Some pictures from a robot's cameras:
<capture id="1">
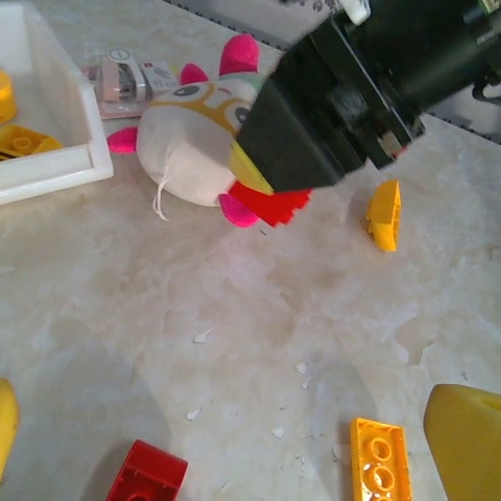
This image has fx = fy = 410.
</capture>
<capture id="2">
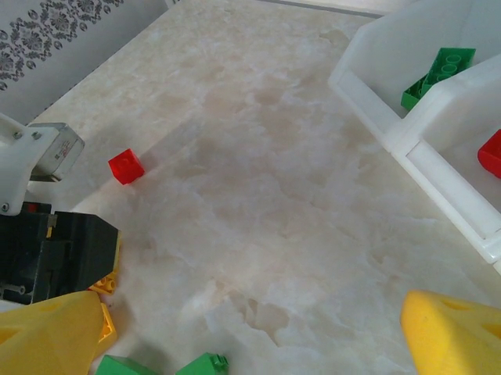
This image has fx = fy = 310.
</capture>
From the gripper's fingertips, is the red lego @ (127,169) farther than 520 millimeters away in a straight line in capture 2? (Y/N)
N.

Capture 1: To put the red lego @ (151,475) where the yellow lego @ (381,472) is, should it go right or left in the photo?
right

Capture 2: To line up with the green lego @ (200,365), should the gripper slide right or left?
left

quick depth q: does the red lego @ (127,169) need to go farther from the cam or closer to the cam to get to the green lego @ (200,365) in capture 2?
closer

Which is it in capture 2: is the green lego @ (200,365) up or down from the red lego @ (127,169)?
down

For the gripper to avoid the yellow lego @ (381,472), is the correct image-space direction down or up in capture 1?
up

